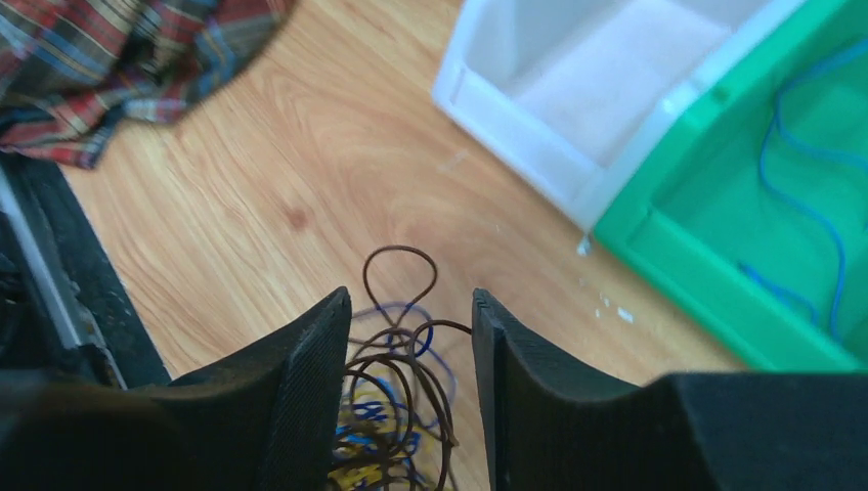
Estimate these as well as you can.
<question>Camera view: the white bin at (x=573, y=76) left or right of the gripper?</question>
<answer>right</answer>
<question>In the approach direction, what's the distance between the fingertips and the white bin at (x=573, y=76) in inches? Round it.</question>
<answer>7</answer>
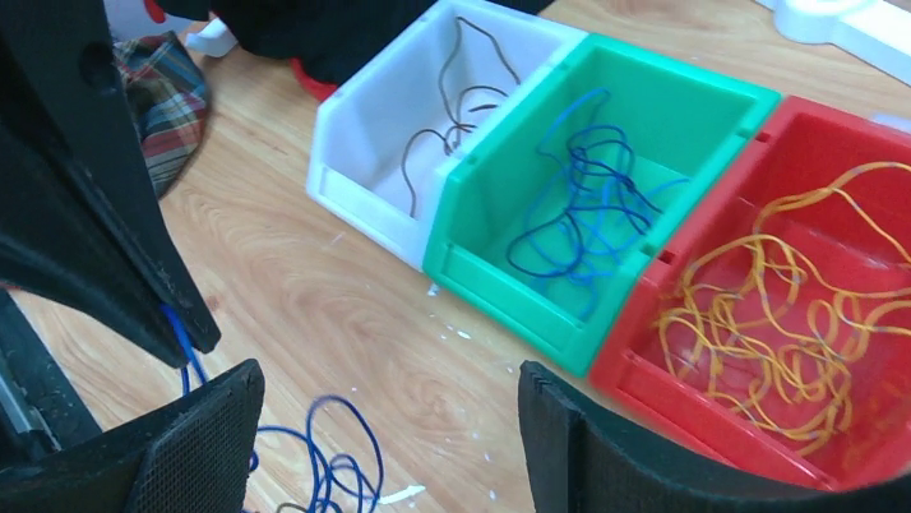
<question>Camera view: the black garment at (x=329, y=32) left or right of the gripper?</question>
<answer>left</answer>
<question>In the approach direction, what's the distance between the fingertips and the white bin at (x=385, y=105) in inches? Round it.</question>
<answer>11</answer>
